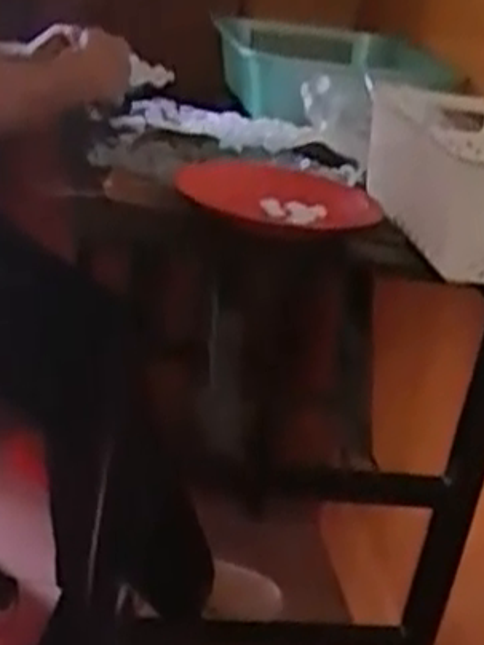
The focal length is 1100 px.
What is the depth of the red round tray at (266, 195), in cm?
120.9
